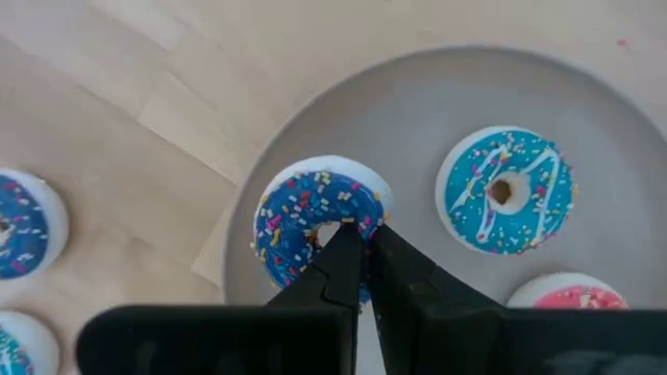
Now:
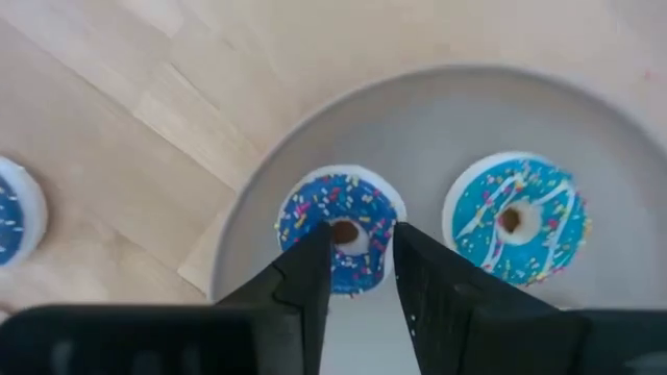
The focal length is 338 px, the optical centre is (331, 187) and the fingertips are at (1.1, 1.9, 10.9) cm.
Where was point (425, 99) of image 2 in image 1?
[410, 83]
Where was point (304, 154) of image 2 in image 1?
[299, 146]
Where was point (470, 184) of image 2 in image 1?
[458, 159]
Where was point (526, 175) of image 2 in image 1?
[510, 146]
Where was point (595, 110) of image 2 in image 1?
[574, 81]
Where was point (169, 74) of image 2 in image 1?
[169, 81]
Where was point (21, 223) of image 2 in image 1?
[46, 231]
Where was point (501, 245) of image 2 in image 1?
[494, 214]
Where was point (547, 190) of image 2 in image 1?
[532, 158]
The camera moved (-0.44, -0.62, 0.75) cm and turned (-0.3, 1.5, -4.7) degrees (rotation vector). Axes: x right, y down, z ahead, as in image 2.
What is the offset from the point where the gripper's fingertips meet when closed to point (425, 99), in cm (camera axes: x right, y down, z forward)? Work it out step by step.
In image 1: (410, 83)
Lens distortion: small
Without the rotation = (410, 83) rotated by (0.3, -1.5, 4.7) degrees = (409, 88)
Disparity in x = 409 - 425 = -16 px
Pixels from centre = 409 - 331 = 78 px
Depth = (focal length * move right - pixels from centre * move ahead) / disparity = (338 * (-0.44) - 78 * 0.75) / (-16) = (-148.72 - 58.5) / (-16) = -207.22 / (-16) = 13.0 cm
Right of the camera = (x - centre x) * depth / focal length = (425 - 331) * 13.0 / 338 = 3.6 cm
Down from the camera = (y - centre y) * depth / focal length = (99 - 187) * 13.0 / 338 = -3.4 cm
From the fingertips = (right, down, depth) - fingertips = (3.6, -3.4, 13.0) - (1.1, 1.9, 10.9) = (2.5, -5.3, 2.1) cm
Between the fingers? no
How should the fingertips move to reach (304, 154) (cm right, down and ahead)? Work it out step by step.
In image 1: (299, 146)
Lens distortion: small
Without the rotation = (299, 146) rotated by (0.3, -1.5, 4.7) degrees = (294, 141)
Disparity in y = 141 - 154 = -13 px
Pixels from centre = 141 - 187 = -46 px
Depth = (focal length * move down - pixels from centre * move ahead) / disparity = (338 * (-0.62) - (-46) * 0.75) / (-13) = (-209.56 - (-34.5)) / (-13) = -175.06 / (-13) = 13.5 cm
Right of the camera = (x - centre x) * depth / focal length = (304 - 331) * 13.5 / 338 = -1.1 cm
Down from the camera = (y - centre y) * depth / focal length = (154 - 187) * 13.5 / 338 = -1.3 cm
From the fingertips = (right, down, depth) - fingertips = (-1.1, -1.3, 13.5) - (1.1, 1.9, 10.9) = (-2.2, -3.2, 2.6) cm
Between the fingers? no
